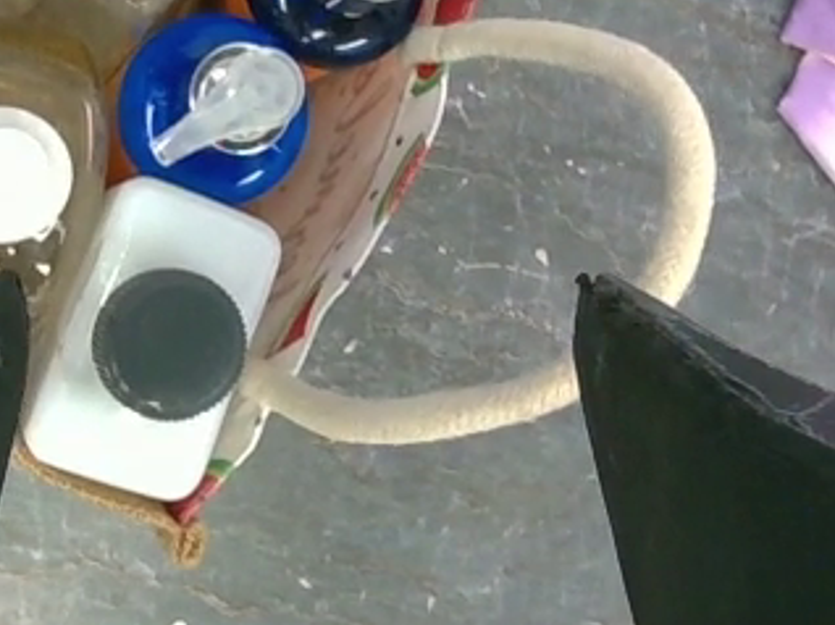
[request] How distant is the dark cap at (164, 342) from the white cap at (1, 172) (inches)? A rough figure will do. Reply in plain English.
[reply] Straight line: 2 in.
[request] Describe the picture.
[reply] A bag with a cream rope handle holds several bottles, including a blue one with a clear pump and a white one with a dark cap, on a grey, scuffed surface, with dark gripper fingers at the edges.
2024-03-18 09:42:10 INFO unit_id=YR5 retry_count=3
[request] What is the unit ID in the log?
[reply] YR5
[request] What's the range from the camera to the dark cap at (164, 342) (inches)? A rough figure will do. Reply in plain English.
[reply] 9 in from the camera.
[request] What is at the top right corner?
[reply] Something light purple, partly in view
